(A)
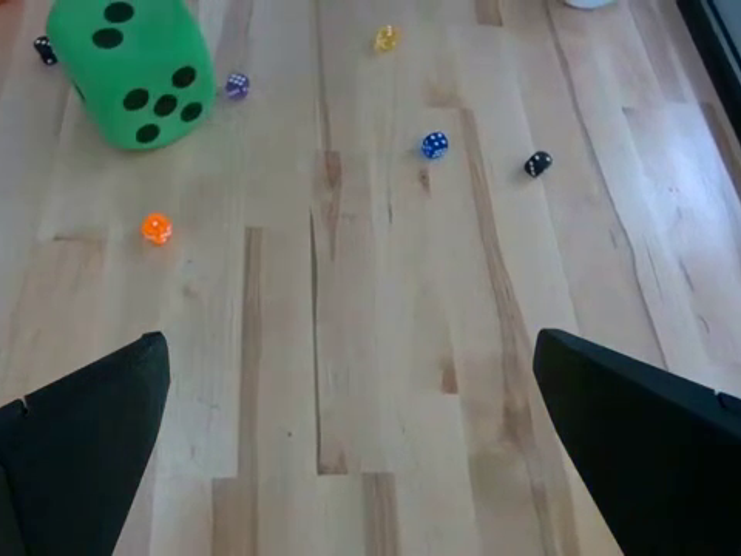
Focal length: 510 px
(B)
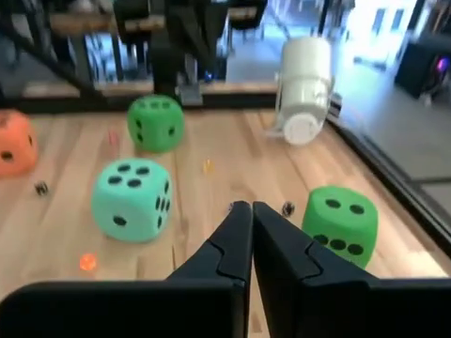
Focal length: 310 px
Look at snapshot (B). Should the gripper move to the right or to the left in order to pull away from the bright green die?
Left.

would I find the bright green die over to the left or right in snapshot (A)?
Left.

